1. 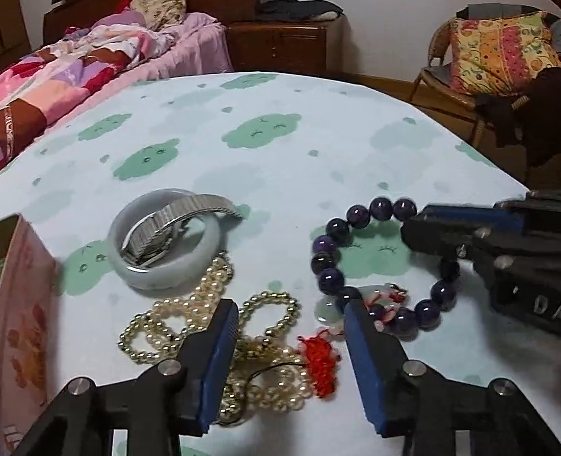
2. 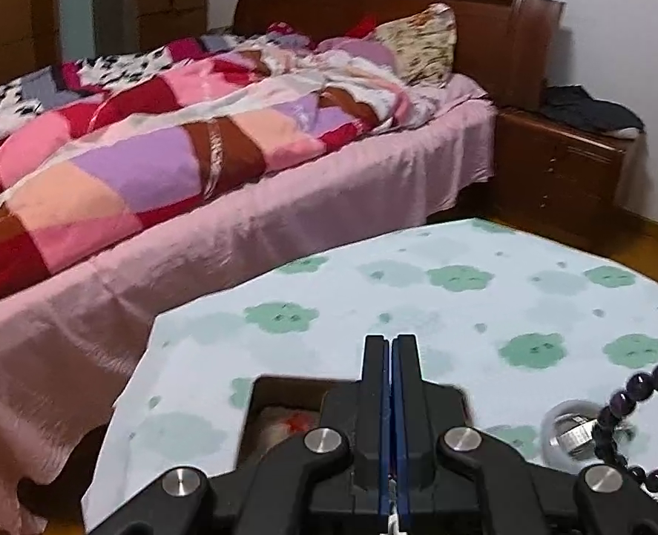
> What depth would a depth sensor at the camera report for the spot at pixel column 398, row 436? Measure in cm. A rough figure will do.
Approximately 8 cm
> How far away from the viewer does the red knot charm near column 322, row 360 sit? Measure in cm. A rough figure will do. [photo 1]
Approximately 13 cm
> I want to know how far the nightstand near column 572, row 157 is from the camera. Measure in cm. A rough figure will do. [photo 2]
Approximately 145 cm
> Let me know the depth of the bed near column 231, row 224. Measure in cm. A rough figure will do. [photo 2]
Approximately 94 cm
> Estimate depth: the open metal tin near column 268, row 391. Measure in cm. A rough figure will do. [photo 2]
Approximately 32 cm
